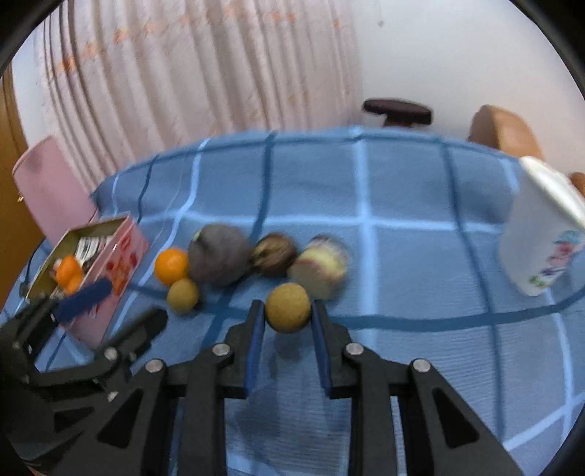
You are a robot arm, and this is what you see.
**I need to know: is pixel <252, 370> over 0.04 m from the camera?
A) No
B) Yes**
B

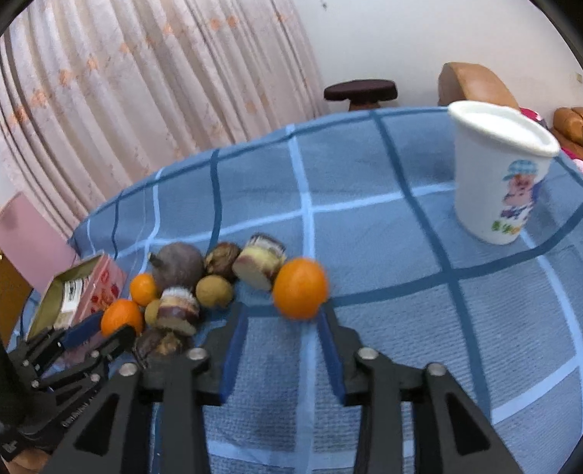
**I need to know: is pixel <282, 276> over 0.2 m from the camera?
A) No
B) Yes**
A

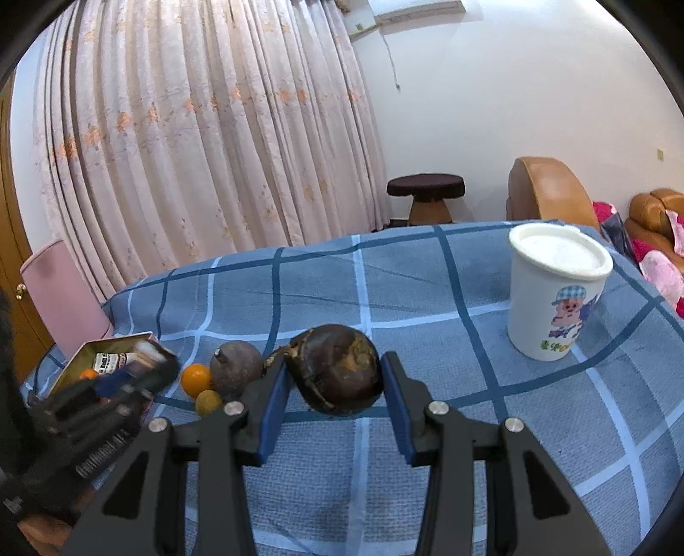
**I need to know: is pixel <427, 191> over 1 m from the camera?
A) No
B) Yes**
B

